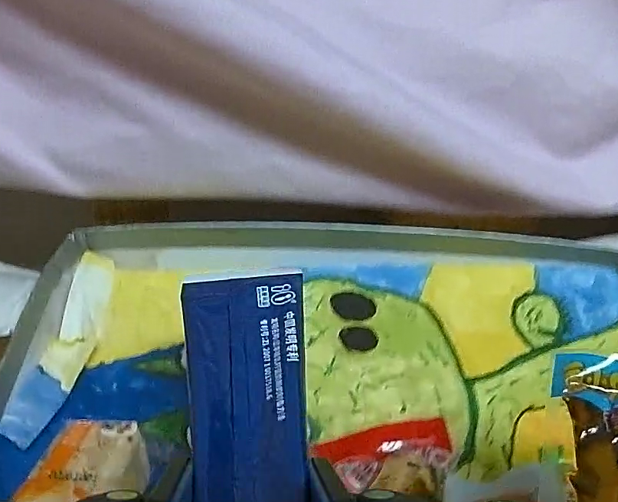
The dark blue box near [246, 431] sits 14.0 cm from the camera.
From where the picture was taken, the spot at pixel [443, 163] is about 31.4 cm away.
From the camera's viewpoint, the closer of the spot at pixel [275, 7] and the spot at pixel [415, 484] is the spot at pixel [415, 484].
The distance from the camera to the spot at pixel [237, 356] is 14.9 cm.
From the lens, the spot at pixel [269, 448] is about 13.9 cm away.
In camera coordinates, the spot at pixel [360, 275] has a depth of 32.4 cm.
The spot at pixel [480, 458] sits 23.3 cm from the camera.
